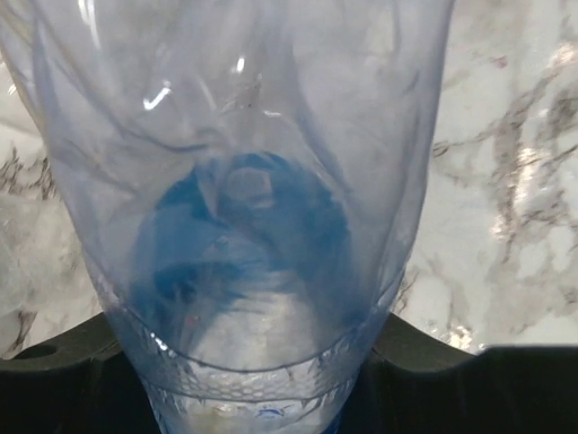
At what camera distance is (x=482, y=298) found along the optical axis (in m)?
0.28

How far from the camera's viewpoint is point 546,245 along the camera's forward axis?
273 millimetres

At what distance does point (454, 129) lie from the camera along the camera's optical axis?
28.7 centimetres

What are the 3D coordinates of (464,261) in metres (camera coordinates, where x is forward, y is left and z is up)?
(0.279, -0.109, -0.028)

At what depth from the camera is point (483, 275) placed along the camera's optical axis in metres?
0.28

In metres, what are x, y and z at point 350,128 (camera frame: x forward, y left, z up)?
(0.275, -0.038, 0.055)

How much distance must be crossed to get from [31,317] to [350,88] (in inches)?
11.04

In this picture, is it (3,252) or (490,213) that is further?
(490,213)

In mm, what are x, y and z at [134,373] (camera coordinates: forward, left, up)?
(84, 30, -30)

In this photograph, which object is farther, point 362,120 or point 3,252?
point 362,120

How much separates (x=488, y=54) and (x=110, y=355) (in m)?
0.30

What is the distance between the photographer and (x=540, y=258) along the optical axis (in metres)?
0.27

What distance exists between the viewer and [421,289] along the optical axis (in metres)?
0.28

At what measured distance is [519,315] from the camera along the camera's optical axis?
0.27m

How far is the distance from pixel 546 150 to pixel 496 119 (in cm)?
3.6

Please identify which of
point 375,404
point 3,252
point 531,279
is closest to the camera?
point 375,404

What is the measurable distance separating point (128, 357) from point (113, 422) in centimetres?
1.2

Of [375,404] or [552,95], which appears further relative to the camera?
[552,95]

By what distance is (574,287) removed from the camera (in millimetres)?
269

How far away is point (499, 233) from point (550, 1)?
152mm

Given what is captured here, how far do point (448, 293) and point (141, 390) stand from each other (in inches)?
9.11

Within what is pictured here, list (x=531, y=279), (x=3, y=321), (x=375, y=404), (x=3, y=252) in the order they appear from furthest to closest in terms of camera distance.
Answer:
(x=3, y=321) → (x=531, y=279) → (x=3, y=252) → (x=375, y=404)

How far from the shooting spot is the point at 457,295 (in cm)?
27.8
